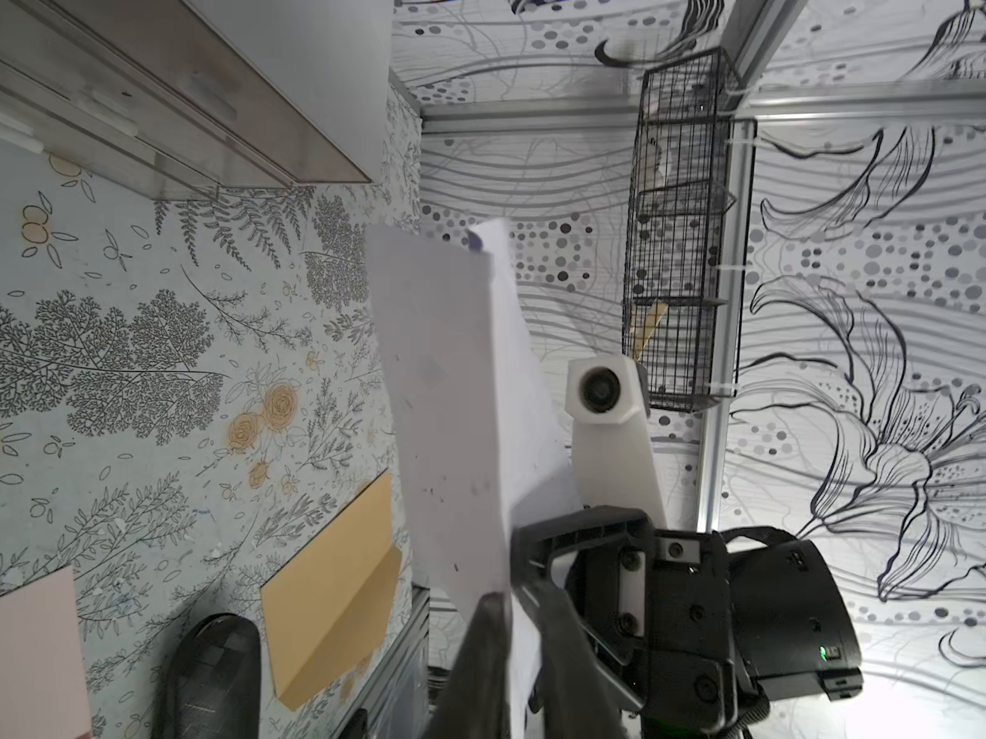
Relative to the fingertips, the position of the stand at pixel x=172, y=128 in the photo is higher.
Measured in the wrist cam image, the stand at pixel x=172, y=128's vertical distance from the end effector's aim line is 95 mm up.
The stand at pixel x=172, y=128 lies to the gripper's left.
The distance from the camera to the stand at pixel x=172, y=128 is 176 mm.
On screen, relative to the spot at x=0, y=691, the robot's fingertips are higher.
